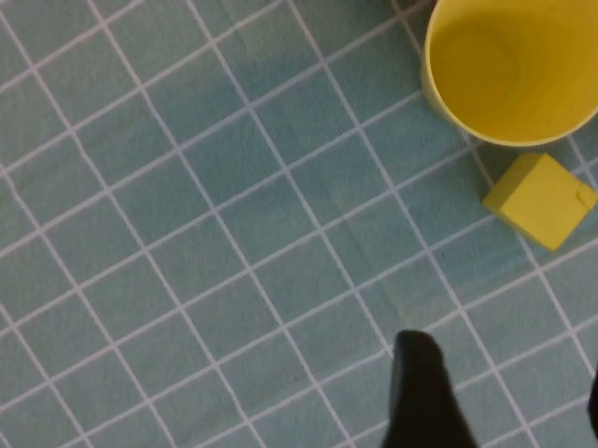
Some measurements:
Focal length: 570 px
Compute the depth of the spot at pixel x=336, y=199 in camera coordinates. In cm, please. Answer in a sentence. Seen from the camera, the spot at pixel x=336, y=199 lies at a depth of 32.0 centimeters.
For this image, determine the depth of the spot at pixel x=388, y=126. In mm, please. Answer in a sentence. The spot at pixel x=388, y=126 has a depth from the camera of 313 millimeters.
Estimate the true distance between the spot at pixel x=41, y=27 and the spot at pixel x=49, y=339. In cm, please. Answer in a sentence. A straight line from the spot at pixel x=41, y=27 to the spot at pixel x=49, y=339 would be 18.0 centimeters long.
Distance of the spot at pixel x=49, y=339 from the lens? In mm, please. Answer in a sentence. The distance between the lens and the spot at pixel x=49, y=339 is 341 millimeters.
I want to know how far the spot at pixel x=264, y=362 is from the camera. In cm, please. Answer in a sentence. From where the picture was taken, the spot at pixel x=264, y=362 is about 33.4 centimeters away.
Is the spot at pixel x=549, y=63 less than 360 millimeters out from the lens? Yes
